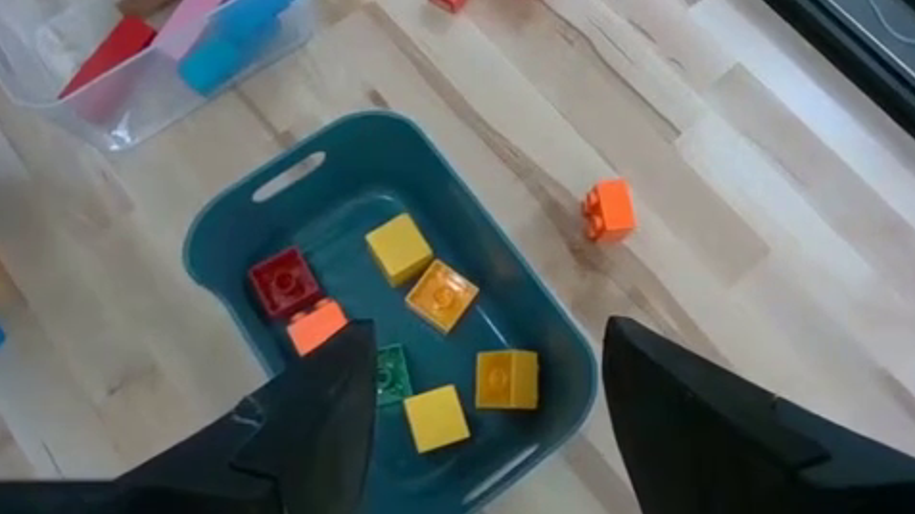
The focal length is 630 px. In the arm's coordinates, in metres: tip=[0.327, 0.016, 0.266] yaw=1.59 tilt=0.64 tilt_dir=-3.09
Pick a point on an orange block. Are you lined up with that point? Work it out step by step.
Orange block: at (609, 211)
Where the gripper would land if lowered vertically: (474, 401)
Error right in the picture ~ 0.083 m
Error up in the picture ~ 0.111 m
Picture right, in the arm's axes = (cos(yaw), sin(yaw)) = (cos(1.59), sin(1.59)) = (-0.019, 1.000)
Picture up, in the arm's axes = (-sin(yaw), cos(yaw)) = (-1.000, -0.019)
Move = error right * picture right + error up * picture up = 0.083 * (-0.019, 1.000) + 0.111 * (-1.000, -0.019) = (-0.113, 0.081) m
New position = tip + move = (0.327, 0.016) + (-0.113, 0.081) = (0.214, 0.097) m
Length of the move = sqrt((-0.113)**2 + 0.081**2) = 0.139 m
Lined up (within 0.02 m)? 0.139 >= 0.02, so no
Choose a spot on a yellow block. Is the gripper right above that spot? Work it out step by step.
Yellow block: at (434, 409)
Where the gripper would land if lowered vertically: (474, 401)
Error right in the picture ~ -0.023 m
Error up in the picture ~ -0.006 m
Picture right, in the arm's axes = (cos(yaw), sin(yaw)) = (cos(1.59), sin(1.59)) = (-0.019, 1.000)
Picture up, in the arm's axes = (-sin(yaw), cos(yaw)) = (-1.000, -0.019)
Move = error right * picture right + error up * picture up = -0.023 * (-0.019, 1.000) + (-0.006) * (-1.000, -0.019) = (0.006, -0.023) m
New position = tip + move = (0.327, 0.016) + (0.006, -0.023) = (0.333, -0.007) m
Length of the move = sqrt(0.006**2 + (-0.023)**2) = 0.024 m
Lined up (within 0.02 m)? 0.024 >= 0.02, so no
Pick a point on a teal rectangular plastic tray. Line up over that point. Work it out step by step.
Teal rectangular plastic tray: at (365, 171)
Where the gripper would land if lowered vertically: (474, 401)
Error right in the picture ~ -0.066 m
Error up in the picture ~ 0.138 m
Picture right, in the arm's axes = (cos(yaw), sin(yaw)) = (cos(1.59), sin(1.59)) = (-0.019, 1.000)
Picture up, in the arm's axes = (-sin(yaw), cos(yaw)) = (-1.000, -0.019)
Move = error right * picture right + error up * picture up = -0.066 * (-0.019, 1.000) + 0.138 * (-1.000, -0.019) = (-0.137, -0.069) m
New position = tip + move = (0.327, 0.016) + (-0.137, -0.069) = (0.190, -0.053) m
Length of the move = sqrt((-0.137)**2 + (-0.069)**2) = 0.153 m
Lined up before moving (within 0.02 m)? 0.153 >= 0.02, so no
